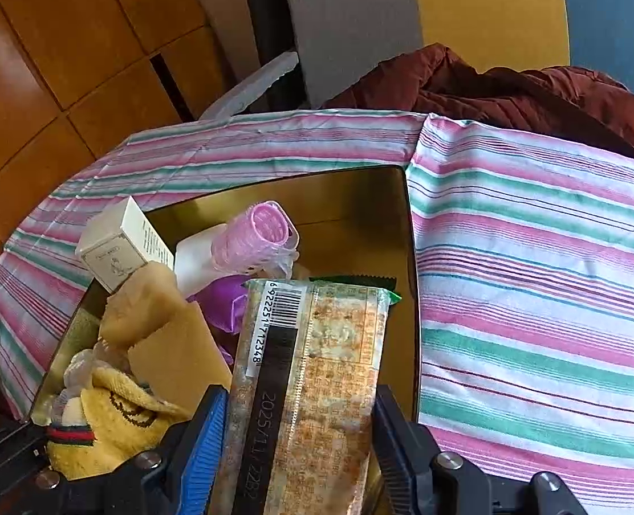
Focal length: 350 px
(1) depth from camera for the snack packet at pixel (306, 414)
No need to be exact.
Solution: 10 cm
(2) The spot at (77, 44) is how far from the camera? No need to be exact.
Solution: 74 cm
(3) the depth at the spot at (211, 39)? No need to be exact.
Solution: 122 cm
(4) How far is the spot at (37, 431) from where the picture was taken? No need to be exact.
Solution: 13 cm
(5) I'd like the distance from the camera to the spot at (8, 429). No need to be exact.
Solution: 12 cm
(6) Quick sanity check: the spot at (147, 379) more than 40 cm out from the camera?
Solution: no
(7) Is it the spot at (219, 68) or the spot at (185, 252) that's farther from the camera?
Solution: the spot at (219, 68)
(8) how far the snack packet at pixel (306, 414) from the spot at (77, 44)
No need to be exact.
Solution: 120 cm
